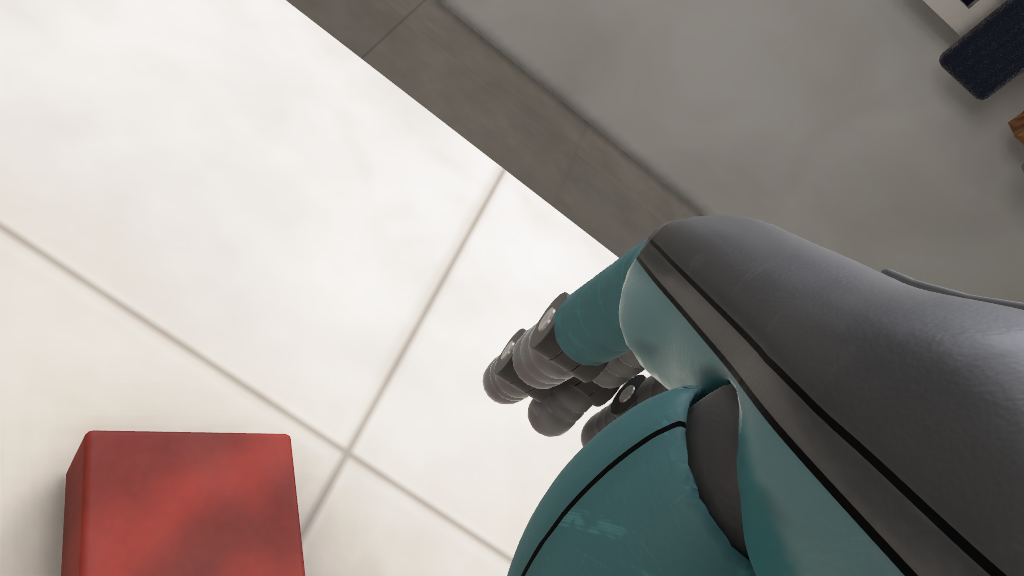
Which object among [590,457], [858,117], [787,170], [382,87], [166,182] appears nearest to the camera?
[590,457]

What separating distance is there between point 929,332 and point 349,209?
32.3 cm

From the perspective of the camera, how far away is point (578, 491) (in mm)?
93

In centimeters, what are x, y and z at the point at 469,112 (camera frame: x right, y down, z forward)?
(-11.2, -46.1, 203.4)

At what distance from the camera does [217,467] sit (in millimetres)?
232

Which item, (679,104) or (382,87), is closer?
(382,87)

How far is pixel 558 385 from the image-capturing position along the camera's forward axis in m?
0.216

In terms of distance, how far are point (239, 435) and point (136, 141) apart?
150 millimetres

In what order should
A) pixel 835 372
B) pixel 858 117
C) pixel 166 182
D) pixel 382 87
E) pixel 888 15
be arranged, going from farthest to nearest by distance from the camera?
1. pixel 858 117
2. pixel 888 15
3. pixel 382 87
4. pixel 166 182
5. pixel 835 372

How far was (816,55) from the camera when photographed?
2087 mm

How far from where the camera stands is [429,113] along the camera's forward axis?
1.482 ft

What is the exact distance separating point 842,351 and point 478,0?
232.6 centimetres

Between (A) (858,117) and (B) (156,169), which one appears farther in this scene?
(A) (858,117)

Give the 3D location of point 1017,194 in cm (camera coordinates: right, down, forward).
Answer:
(141.6, -26.2, 217.0)

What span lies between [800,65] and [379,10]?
1.149 m

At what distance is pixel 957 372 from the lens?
6.5cm

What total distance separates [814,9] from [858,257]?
2.631 ft

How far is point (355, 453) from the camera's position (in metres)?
0.297

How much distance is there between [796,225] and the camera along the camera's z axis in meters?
2.408

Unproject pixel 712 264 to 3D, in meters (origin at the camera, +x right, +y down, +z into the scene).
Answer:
(0.028, -0.003, 0.110)

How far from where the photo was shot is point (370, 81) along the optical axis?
436 mm

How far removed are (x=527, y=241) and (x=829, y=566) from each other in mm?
375

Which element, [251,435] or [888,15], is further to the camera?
[888,15]
